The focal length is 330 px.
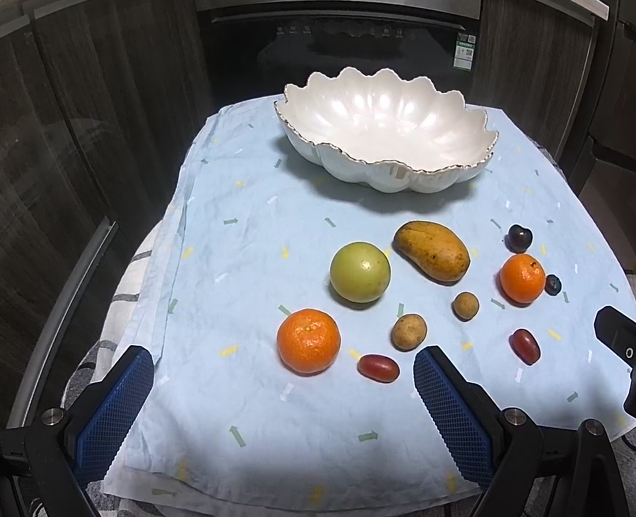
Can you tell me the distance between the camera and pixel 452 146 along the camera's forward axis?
0.410 m

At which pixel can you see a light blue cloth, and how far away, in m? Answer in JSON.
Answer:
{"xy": [245, 267], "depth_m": 0.290}

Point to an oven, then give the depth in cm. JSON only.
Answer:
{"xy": [334, 38], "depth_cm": 55.2}

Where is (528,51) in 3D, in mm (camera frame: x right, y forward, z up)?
(481, 501, 445)

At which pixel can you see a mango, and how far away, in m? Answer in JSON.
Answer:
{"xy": [432, 250], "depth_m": 0.271}

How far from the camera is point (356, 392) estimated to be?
0.219m

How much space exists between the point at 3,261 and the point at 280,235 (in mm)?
299

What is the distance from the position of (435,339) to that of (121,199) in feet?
1.544

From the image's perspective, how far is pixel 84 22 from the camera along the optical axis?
262mm

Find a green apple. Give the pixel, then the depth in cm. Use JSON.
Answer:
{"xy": [360, 271], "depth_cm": 24.2}

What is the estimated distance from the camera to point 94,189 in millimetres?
370

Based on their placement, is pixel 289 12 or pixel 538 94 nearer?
pixel 289 12

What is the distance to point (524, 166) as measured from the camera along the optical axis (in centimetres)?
41.1

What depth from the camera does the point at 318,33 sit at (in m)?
0.544

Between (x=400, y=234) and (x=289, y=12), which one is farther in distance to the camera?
(x=289, y=12)

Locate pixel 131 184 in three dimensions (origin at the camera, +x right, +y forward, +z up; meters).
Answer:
(-0.301, 0.461, 0.122)

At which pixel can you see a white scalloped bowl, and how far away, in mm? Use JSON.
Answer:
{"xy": [386, 142], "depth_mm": 427}

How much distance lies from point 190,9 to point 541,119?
0.841 m

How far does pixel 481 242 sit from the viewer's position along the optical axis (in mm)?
316

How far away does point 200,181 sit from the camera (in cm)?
36.6

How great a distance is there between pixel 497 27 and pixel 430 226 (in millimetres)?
560

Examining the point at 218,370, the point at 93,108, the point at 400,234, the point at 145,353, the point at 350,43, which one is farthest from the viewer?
the point at 350,43
